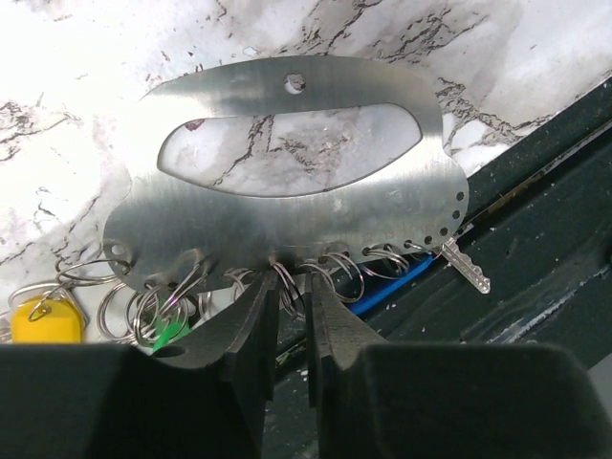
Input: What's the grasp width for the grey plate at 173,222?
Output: ~3.1 inches
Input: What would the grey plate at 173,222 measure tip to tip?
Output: ~4.9 inches
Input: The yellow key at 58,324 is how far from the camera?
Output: ~5.4 inches
